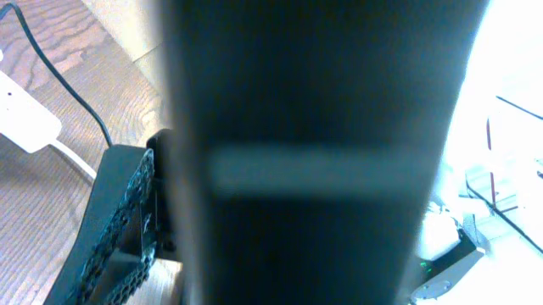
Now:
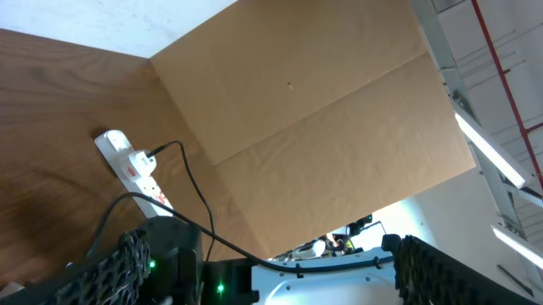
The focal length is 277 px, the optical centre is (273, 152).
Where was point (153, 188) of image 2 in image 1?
[11, 93]
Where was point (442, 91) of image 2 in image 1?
out of view
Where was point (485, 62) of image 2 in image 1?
out of view
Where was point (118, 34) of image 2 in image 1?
out of view
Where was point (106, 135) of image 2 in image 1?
out of view
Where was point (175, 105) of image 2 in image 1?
out of view
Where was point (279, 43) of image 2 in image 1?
out of view
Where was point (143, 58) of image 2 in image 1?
out of view
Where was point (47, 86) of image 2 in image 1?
out of view
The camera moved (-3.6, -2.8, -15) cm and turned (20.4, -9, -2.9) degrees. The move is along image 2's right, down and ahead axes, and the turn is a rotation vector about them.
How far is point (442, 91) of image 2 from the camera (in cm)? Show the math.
In image 1: out of view, so can't triangulate
Depth by eye ~ 83.0 cm
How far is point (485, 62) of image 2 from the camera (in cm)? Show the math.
In image 1: out of view, so can't triangulate
Depth by eye ~ 253.4 cm
